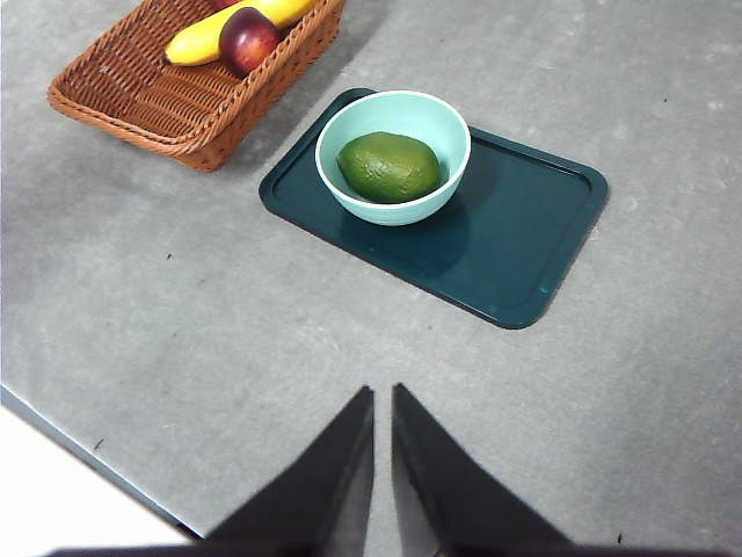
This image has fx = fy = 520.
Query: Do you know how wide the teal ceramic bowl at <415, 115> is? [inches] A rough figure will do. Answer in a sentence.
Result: The teal ceramic bowl at <415, 115> is approximately 5 in in width.
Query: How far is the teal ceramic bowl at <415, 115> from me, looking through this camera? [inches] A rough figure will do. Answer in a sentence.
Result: The camera is separated from the teal ceramic bowl at <415, 115> by 17 in.
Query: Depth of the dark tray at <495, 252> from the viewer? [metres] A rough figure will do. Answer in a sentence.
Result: The z-distance from the camera to the dark tray at <495, 252> is 0.41 m.
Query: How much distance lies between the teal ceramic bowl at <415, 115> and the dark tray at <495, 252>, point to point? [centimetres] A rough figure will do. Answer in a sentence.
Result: The real-world distance between the teal ceramic bowl at <415, 115> and the dark tray at <495, 252> is approximately 13 cm.
